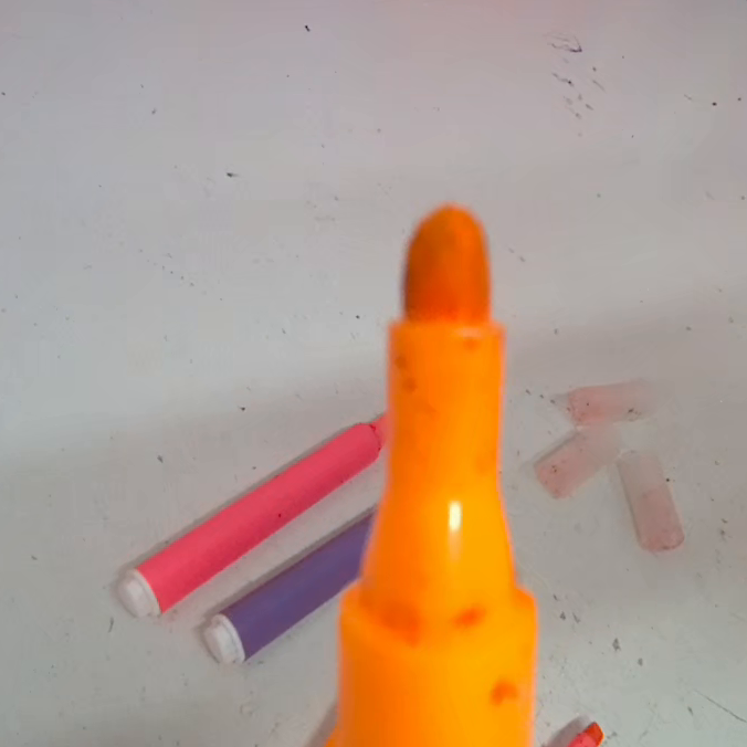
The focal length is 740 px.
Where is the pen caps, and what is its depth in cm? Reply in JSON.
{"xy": [650, 498], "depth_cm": 29.9}
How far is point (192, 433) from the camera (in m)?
0.266
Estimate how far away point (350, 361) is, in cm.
30.4
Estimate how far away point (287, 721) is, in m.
0.216
